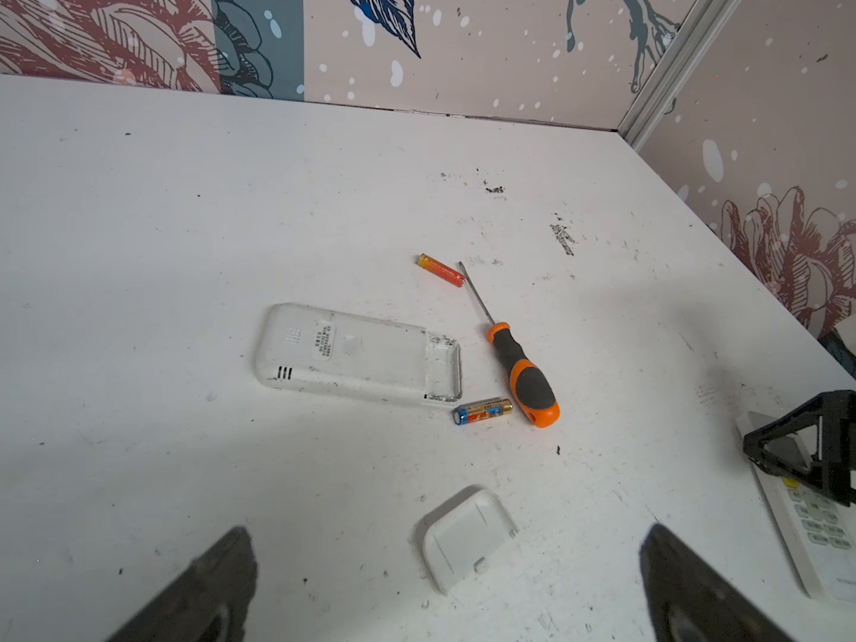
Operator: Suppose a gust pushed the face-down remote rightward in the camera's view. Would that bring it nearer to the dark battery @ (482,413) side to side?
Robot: yes
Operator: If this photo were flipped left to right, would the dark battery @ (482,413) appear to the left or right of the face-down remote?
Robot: left
